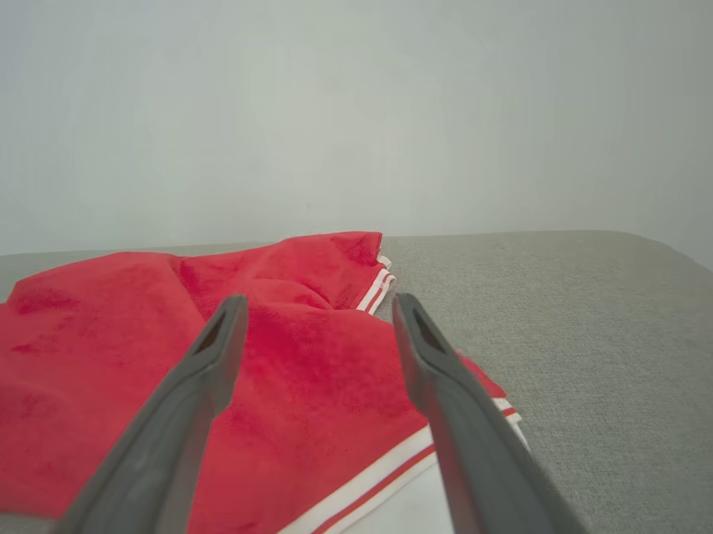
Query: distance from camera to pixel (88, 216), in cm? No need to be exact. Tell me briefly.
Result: Along the camera's viewing axis, pixel (88, 216) is 63 cm out.
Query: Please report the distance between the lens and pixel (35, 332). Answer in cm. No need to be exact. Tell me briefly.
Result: The distance between the lens and pixel (35, 332) is 26 cm.
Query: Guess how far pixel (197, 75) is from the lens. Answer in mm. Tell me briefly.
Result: In camera coordinates, pixel (197, 75) has a depth of 517 mm.
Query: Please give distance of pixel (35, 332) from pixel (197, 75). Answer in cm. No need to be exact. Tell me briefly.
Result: From pixel (35, 332) to pixel (197, 75) it is 42 cm.
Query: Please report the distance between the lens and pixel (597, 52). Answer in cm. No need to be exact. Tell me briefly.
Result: The range from the camera to pixel (597, 52) is 49 cm.
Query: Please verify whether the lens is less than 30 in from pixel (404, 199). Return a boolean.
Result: True
